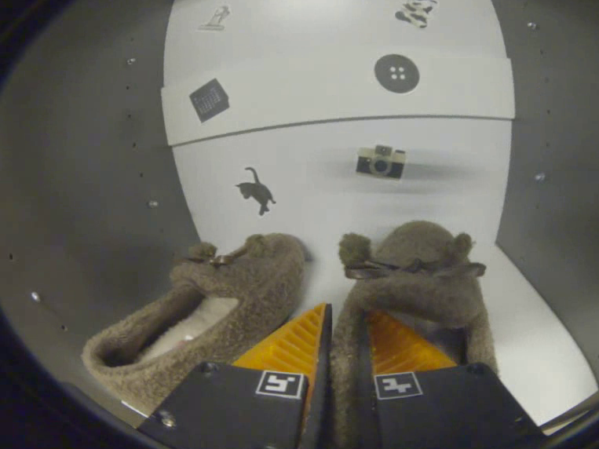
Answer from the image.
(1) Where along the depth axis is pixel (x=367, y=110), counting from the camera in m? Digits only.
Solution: 0.19
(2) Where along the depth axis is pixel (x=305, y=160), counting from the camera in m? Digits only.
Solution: 0.22
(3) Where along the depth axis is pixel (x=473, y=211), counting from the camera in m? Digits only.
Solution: 0.22
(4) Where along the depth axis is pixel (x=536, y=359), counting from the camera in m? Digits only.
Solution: 0.10
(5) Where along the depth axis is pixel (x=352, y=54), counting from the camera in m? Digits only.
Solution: 0.17
